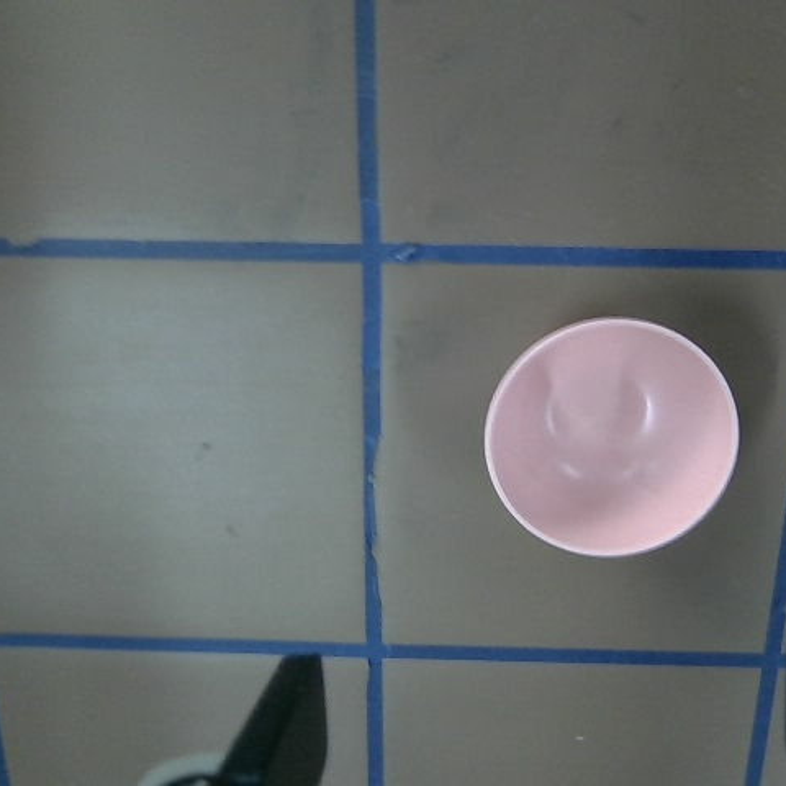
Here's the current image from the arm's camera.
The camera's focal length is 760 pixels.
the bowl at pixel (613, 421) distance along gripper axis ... 25.3 cm
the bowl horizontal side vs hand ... Right
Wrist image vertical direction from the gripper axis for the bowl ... Up
